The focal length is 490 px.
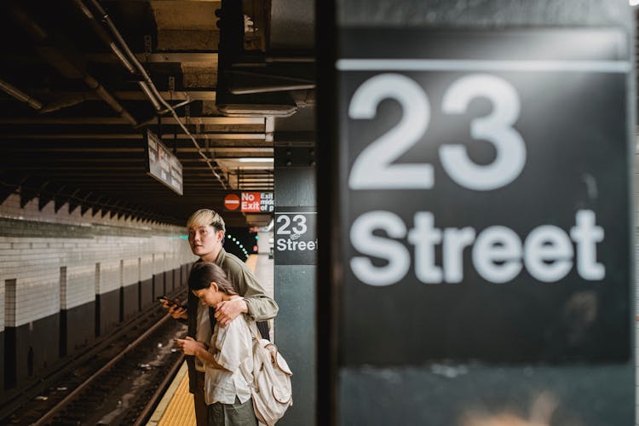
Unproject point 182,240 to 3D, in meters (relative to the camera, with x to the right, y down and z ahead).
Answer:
(-9.87, 2.00, 35.47)

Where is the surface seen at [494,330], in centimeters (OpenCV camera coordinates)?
(42, 28, 117)

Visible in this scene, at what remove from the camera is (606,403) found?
1235 millimetres

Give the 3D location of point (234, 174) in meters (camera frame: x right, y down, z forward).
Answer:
(-2.14, -0.98, 12.39)

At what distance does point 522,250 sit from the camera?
46.6 inches

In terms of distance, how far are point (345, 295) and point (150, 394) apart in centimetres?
1029

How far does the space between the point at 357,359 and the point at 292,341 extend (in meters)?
4.95

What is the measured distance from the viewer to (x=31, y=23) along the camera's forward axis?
3.28 m

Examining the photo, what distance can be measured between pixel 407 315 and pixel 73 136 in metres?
6.94

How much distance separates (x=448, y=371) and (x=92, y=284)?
51.5 ft

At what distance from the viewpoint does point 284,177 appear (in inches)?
246

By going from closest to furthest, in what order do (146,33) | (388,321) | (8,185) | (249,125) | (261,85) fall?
(388,321) → (261,85) → (146,33) → (249,125) → (8,185)

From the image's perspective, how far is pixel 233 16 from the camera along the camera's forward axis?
355 centimetres

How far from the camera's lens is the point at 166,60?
471 cm

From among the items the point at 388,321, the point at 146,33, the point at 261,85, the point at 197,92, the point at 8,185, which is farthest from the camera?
the point at 8,185

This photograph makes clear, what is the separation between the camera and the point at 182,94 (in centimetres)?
550

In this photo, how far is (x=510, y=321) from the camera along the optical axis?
1172mm

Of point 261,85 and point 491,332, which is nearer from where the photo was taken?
point 491,332

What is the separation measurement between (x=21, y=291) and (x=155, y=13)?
26.7 ft

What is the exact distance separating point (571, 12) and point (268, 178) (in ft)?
39.9

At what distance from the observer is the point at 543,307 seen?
1.18 meters

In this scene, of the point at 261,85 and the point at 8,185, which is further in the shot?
the point at 8,185

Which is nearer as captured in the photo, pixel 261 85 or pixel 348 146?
pixel 348 146
